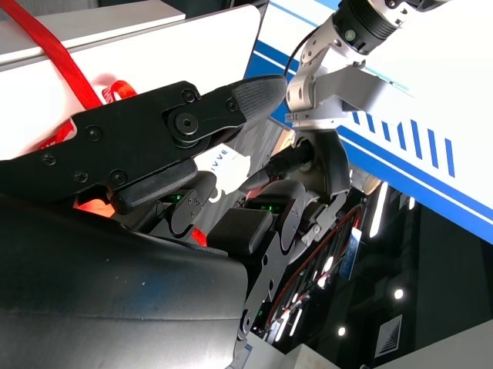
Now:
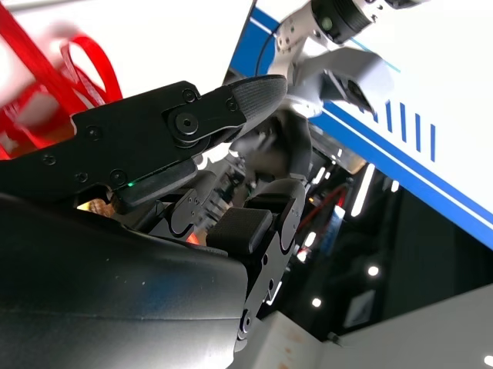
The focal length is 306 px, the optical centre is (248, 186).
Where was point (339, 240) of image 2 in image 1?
[358, 263]
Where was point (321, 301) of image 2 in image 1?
[345, 329]
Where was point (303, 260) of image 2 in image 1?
[322, 285]
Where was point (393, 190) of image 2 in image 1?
[410, 208]
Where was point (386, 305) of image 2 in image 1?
[416, 331]
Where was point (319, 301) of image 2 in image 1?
[343, 329]
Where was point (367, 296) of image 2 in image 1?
[394, 322]
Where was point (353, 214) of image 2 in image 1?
[370, 235]
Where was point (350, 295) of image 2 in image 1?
[378, 323]
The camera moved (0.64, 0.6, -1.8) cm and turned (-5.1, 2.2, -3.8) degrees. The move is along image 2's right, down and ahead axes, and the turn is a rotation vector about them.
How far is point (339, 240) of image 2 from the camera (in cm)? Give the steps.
In image 1: (358, 263)
Lens distortion: small
Corrected for the turn = (358, 263) rotated by (5.1, -2.2, 3.8) degrees = (339, 240)
Parallax in x = 339 − 339 = 0 px, too small to triangulate
Depth by eye ≈ 383.6 cm
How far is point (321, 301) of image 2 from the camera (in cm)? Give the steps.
In image 1: (345, 329)
Lens distortion: small
Corrected for the turn = (345, 329) rotated by (5.1, -2.2, 3.8) degrees = (321, 301)
Parallax in x = 321 − 321 = 0 px, too small to triangulate
Depth by eye ≈ 326.0 cm
